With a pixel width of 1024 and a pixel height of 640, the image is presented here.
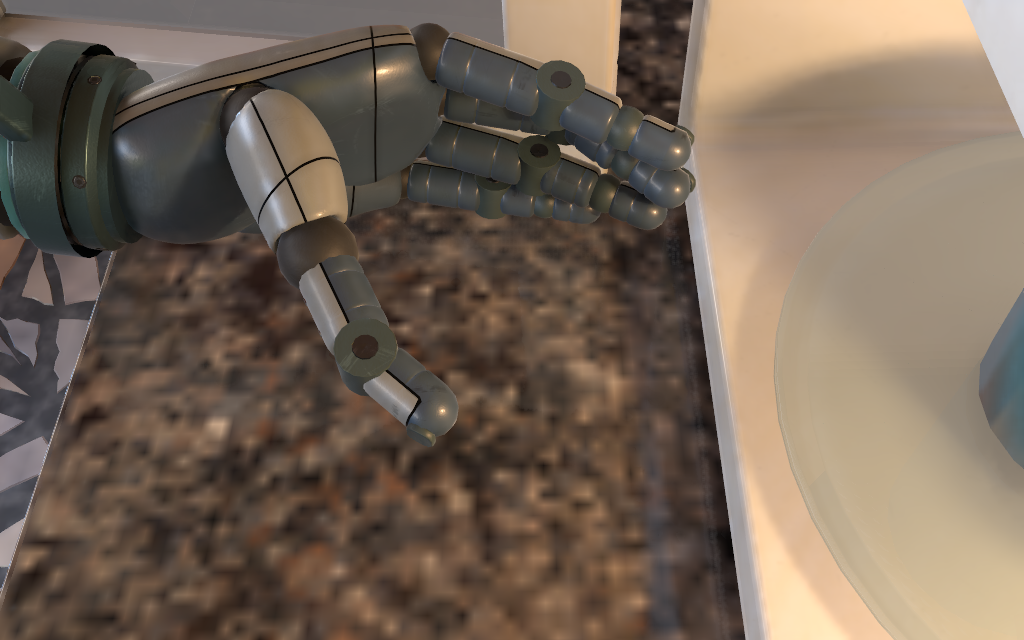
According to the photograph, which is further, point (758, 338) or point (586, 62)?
point (586, 62)

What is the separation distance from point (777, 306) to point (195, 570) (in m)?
0.237

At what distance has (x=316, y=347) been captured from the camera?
41.2 cm

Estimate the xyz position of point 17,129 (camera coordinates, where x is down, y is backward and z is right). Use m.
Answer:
(-0.052, -0.263, -0.135)

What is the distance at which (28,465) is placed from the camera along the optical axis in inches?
56.14

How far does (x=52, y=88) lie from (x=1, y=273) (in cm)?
156.8

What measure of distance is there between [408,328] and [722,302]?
13.4 centimetres

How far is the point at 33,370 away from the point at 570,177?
143.8 cm

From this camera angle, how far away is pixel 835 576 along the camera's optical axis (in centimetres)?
30.1

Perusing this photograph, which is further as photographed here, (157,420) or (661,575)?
(157,420)

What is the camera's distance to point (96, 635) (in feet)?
1.121

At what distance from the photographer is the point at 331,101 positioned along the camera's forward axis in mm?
287

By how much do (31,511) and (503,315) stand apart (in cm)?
20.2

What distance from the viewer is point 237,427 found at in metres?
0.390

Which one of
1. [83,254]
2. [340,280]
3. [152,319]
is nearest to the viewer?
[340,280]

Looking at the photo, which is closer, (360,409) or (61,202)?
(61,202)

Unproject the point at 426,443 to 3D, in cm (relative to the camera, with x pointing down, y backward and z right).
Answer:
(3.3, -25.4, -2.3)

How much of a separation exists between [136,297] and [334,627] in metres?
0.184

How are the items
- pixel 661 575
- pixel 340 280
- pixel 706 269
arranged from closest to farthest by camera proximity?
pixel 340 280, pixel 661 575, pixel 706 269

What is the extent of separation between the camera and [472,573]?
13.76 inches

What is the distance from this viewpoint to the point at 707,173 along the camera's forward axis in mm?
407

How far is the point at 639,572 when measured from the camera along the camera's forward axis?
1.139ft

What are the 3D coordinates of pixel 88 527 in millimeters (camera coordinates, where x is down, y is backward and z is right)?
(79, -367, -161)
